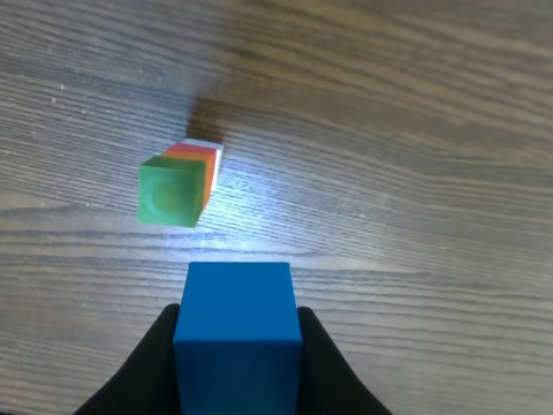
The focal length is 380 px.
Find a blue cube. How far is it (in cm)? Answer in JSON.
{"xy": [239, 334], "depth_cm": 7.6}
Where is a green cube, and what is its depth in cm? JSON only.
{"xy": [172, 176], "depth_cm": 15.7}
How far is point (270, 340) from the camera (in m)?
0.075
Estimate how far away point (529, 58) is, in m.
0.242
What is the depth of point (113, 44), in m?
0.243
